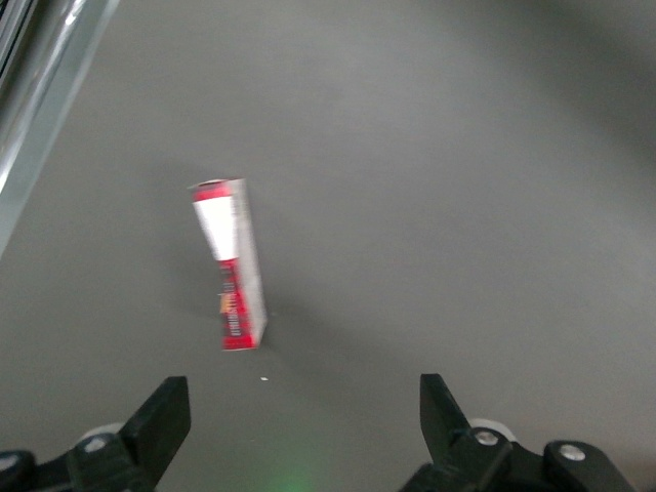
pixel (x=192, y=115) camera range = 54.7 centimetres.
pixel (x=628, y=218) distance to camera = 57.1 centimetres.
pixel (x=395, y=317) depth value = 60.3 centimetres.
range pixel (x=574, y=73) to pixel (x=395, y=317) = 41.7 centimetres.
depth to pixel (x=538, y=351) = 61.2 centimetres.
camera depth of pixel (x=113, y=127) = 55.1 centimetres.
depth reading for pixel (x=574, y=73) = 53.3 centimetres.
